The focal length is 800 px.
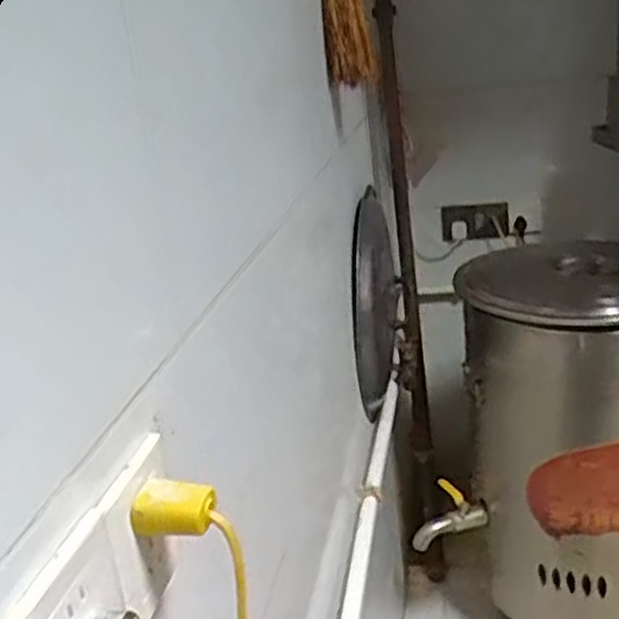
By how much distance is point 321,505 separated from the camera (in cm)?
121.9

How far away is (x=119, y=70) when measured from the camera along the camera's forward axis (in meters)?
1.002

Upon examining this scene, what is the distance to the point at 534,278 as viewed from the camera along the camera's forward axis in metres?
1.622

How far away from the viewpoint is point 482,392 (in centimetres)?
159.0

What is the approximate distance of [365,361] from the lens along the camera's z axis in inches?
58.29

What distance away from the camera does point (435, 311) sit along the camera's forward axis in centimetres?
218.0

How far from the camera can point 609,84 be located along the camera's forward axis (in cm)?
172.9

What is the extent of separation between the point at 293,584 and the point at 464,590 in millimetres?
994

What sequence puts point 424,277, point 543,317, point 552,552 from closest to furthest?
1. point 543,317
2. point 552,552
3. point 424,277

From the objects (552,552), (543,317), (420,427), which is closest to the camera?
(543,317)

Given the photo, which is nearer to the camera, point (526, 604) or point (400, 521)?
point (526, 604)

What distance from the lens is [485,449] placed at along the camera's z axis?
161.9cm

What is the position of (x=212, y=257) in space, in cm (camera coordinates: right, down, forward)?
(-13.9, -7.4, 115.0)

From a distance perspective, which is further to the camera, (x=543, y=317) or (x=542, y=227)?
(x=542, y=227)

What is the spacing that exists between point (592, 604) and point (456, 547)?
42.9 centimetres

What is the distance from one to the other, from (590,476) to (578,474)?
2.1 centimetres

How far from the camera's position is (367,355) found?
4.863 feet

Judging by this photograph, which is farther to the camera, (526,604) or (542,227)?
(542,227)

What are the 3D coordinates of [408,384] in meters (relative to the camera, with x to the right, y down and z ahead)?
(0.213, 0.160, 1.718)

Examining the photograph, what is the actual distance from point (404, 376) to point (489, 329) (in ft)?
0.848

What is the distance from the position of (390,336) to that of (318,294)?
47.2cm

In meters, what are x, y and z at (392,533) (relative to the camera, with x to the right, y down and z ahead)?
(0.192, 0.514, 1.859)

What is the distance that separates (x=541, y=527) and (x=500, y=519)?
106 mm
